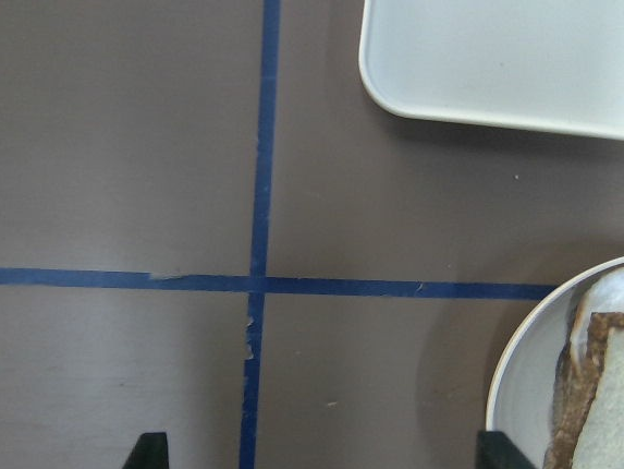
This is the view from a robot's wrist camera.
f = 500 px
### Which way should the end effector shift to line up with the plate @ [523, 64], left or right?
right

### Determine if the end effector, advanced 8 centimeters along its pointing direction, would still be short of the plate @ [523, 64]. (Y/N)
Y

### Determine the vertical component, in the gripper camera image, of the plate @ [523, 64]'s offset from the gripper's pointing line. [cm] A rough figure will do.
16 centimeters up

